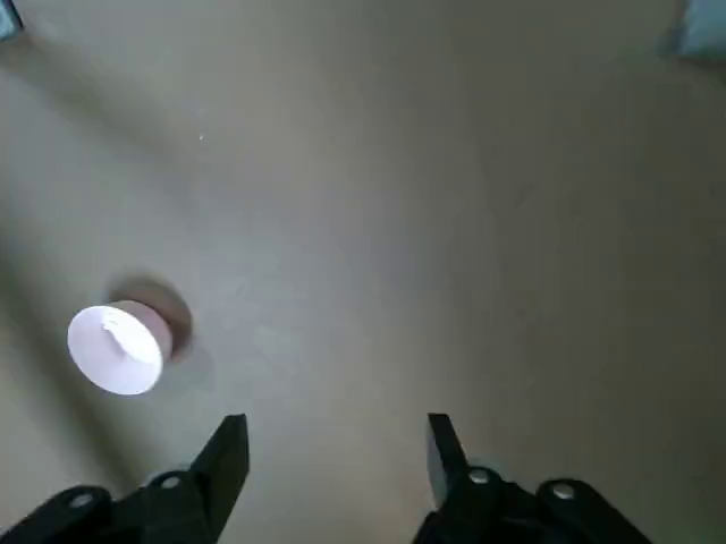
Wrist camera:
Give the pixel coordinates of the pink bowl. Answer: (117, 350)
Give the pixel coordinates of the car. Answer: not in this picture
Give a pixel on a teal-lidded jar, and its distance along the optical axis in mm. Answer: no teal-lidded jar in this image
